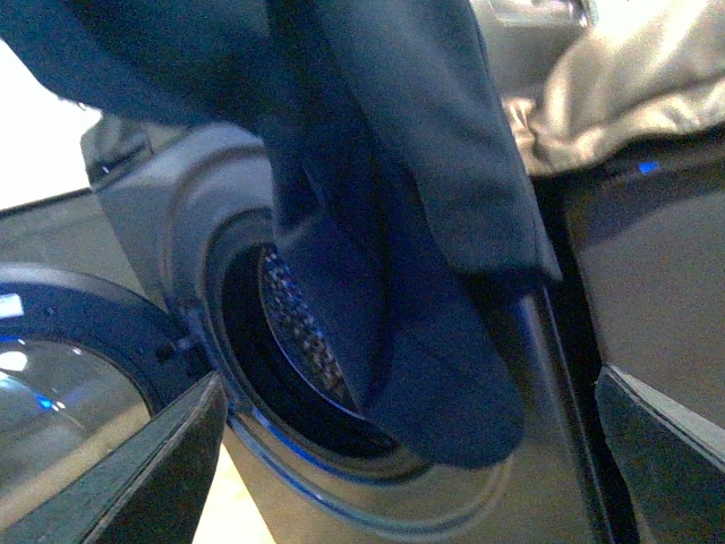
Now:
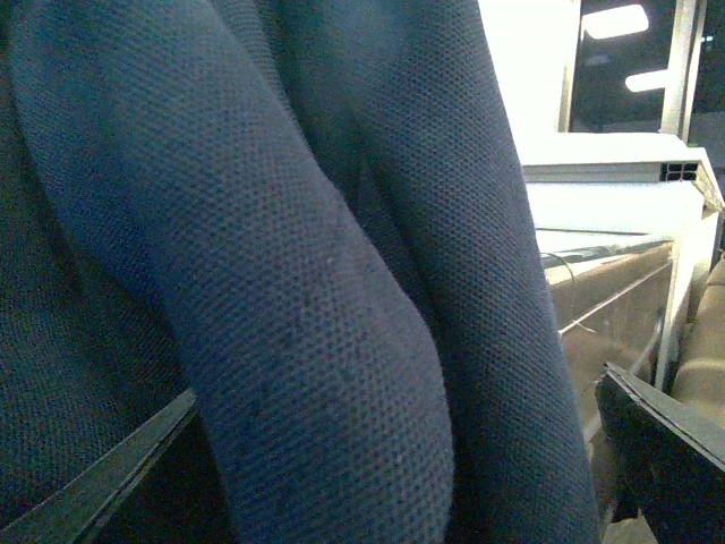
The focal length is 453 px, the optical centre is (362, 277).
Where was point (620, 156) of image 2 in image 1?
out of view
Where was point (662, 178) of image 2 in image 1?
out of view
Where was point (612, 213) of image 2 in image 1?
out of view
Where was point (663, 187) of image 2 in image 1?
out of view
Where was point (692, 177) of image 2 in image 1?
out of view
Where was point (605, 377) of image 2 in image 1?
on the gripper
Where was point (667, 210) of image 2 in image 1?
out of view
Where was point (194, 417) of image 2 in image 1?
on the gripper
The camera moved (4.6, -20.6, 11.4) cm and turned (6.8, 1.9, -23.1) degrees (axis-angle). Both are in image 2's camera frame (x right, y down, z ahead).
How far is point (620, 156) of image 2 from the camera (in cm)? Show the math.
Same point in image 1: out of view, so can't triangulate
Depth by eye ≈ 56.9 cm
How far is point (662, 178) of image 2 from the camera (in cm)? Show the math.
Same point in image 1: out of view, so can't triangulate
Depth by eye ≈ 55.6 cm
